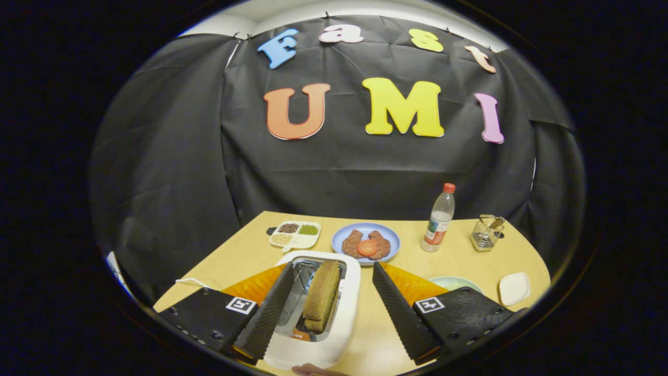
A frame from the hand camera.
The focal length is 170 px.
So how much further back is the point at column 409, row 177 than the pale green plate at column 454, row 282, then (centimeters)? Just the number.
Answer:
45.1
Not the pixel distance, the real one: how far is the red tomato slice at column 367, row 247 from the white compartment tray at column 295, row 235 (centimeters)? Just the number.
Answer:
23.9
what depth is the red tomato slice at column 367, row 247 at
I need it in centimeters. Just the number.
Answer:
44.8
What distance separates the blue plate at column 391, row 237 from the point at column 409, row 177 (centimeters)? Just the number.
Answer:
35.1
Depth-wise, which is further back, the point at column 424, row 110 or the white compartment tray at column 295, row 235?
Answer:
point at column 424, row 110
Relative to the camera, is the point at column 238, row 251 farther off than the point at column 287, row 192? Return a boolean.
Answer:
False
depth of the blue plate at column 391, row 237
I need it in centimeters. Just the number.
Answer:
50.2
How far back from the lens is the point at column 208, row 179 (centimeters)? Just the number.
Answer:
61.3
